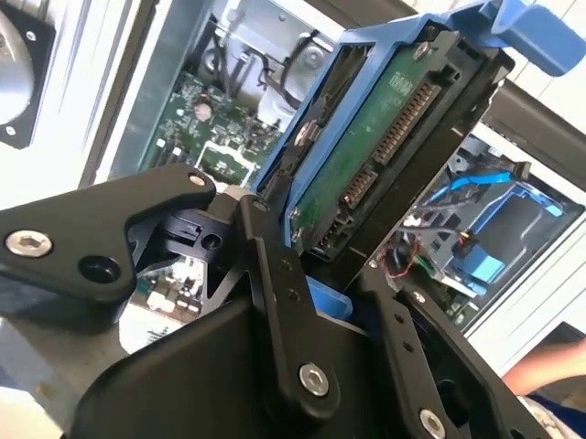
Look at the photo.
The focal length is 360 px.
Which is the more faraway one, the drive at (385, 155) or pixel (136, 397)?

The drive at (385, 155)

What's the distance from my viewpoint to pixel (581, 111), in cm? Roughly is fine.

45 centimetres

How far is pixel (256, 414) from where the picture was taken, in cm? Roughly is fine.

6 centimetres

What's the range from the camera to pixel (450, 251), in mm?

369 millimetres

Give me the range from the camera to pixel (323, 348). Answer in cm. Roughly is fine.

7 centimetres

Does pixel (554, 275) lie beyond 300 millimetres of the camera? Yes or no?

Yes

